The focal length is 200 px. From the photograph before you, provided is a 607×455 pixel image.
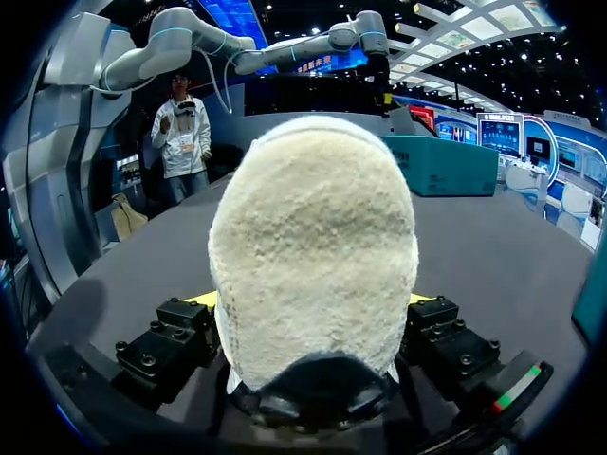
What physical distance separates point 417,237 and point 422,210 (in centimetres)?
11.5

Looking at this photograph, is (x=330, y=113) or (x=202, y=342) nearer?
(x=202, y=342)

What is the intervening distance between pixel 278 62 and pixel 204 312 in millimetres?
831

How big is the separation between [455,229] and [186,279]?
1.199 feet

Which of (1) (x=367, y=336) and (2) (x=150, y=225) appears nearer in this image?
(1) (x=367, y=336)

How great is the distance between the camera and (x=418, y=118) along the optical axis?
243.5cm

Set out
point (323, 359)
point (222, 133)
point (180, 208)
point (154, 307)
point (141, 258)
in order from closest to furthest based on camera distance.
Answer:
point (323, 359), point (154, 307), point (141, 258), point (180, 208), point (222, 133)

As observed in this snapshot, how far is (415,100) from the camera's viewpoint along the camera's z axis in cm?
416.7

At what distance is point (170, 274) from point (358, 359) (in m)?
0.217

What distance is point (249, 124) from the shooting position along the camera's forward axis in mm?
2338

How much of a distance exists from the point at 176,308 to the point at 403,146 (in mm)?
563

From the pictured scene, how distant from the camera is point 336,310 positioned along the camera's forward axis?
2.03 inches

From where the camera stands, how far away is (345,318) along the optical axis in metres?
0.052

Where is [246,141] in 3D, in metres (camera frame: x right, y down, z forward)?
(-0.796, -0.992, 2.385)

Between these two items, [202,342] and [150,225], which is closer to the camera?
[202,342]

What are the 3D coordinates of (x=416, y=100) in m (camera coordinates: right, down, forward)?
(2.943, -3.174, 4.168)

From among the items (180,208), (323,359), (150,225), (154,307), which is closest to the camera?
(323,359)

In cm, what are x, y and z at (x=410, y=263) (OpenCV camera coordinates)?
(3.3, 1.4, 5.7)

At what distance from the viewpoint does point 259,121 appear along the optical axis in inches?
91.92

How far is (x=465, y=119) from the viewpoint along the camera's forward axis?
4070 millimetres

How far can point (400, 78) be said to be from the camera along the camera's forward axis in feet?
13.300

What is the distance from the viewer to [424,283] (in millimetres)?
157

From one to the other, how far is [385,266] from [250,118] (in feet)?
8.950
